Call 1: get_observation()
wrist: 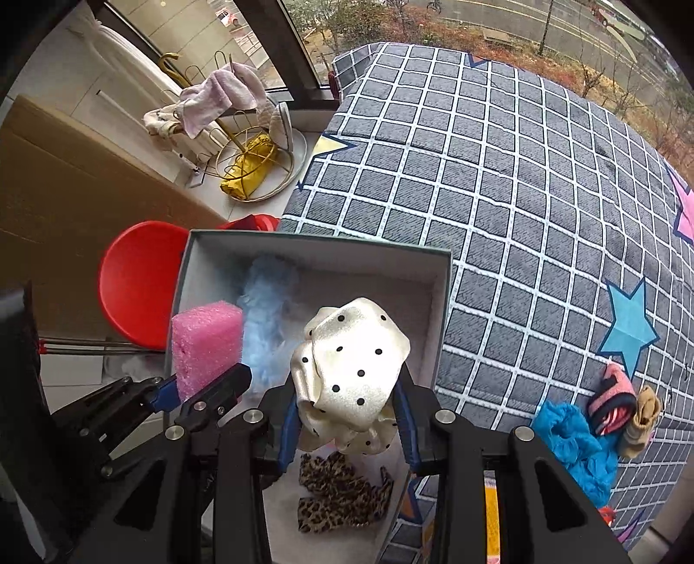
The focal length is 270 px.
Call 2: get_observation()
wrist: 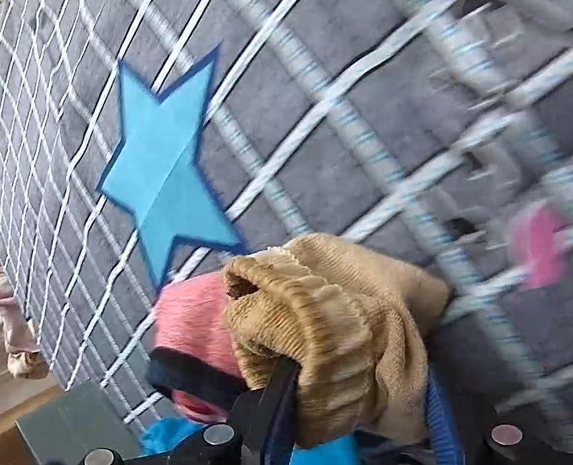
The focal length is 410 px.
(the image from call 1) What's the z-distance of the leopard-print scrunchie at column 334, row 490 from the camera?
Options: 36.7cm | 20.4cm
20.4cm
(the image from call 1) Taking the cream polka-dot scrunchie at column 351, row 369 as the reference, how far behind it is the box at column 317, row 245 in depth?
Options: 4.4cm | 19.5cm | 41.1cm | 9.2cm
9.2cm
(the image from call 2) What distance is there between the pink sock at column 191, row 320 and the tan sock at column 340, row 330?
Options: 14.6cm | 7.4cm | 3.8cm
7.4cm
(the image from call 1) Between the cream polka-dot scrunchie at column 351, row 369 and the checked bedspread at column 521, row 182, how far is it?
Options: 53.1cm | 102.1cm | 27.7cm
27.7cm
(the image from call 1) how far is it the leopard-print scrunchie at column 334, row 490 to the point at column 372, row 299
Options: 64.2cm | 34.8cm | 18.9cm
18.9cm
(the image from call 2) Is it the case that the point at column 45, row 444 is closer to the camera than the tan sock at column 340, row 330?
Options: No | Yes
No
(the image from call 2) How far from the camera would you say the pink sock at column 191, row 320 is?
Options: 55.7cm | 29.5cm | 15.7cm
15.7cm
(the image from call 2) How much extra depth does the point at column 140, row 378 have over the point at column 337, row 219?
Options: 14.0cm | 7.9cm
14.0cm
